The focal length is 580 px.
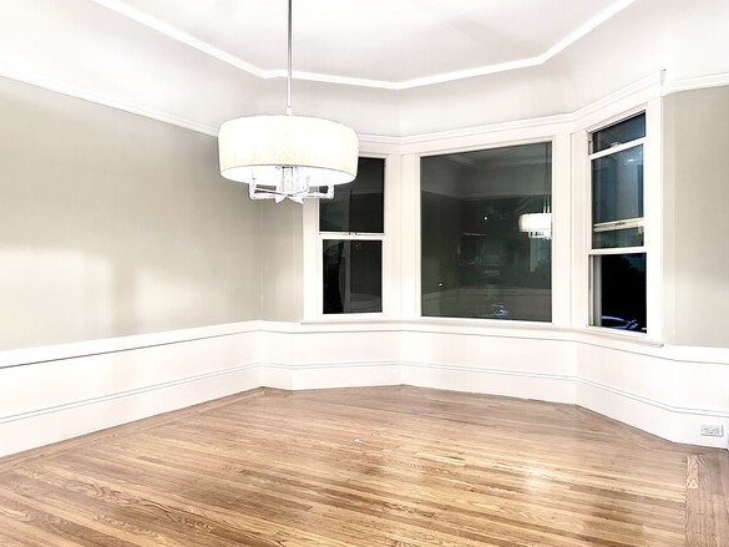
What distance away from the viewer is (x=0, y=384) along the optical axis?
3663mm

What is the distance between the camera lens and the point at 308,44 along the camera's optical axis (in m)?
4.62

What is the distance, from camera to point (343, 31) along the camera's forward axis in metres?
4.41

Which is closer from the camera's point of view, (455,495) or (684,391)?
(455,495)

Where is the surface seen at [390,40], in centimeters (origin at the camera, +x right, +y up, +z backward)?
(21, 184, -457)

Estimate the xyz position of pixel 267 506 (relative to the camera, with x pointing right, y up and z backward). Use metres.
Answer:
(-0.50, -1.20, -2.98)

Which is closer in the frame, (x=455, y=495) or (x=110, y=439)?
(x=455, y=495)

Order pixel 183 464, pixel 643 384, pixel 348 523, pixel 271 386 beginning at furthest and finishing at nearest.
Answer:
1. pixel 271 386
2. pixel 643 384
3. pixel 183 464
4. pixel 348 523

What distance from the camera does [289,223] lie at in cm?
578

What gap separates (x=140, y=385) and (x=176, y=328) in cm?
58

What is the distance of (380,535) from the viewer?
2661 millimetres

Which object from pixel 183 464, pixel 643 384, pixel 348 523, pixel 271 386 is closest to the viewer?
pixel 348 523

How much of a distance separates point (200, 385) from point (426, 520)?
118 inches

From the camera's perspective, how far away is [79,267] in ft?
13.6

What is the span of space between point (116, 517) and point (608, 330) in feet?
12.5

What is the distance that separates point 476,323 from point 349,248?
4.83 feet

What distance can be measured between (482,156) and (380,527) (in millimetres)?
3961

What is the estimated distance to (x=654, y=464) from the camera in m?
3.62

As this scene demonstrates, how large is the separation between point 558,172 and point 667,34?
1469 mm

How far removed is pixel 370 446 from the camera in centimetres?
398

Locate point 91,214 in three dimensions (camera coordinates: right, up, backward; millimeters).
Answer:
(-2002, 430, -4234)

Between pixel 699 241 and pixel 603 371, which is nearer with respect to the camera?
pixel 699 241

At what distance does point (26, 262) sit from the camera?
12.5 ft
